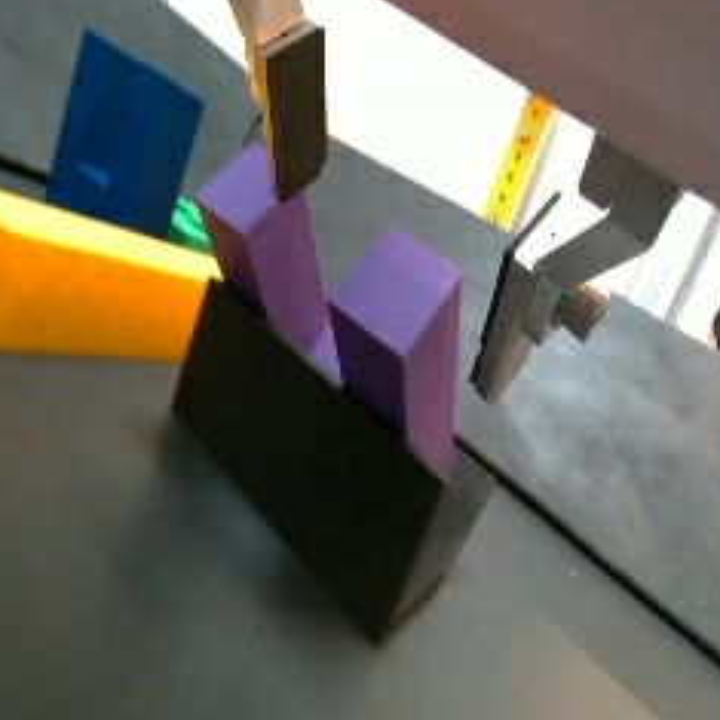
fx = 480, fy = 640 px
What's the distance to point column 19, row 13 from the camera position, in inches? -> Approximately 15.2 in.
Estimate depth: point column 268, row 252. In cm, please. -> 17.9 cm, roughly.
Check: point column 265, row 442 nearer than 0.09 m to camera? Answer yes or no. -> No.
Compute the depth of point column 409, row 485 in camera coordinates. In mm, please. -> Approximately 154 mm.
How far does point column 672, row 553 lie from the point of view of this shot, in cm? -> It's 32.8 cm away.
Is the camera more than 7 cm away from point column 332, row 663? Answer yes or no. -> Yes.
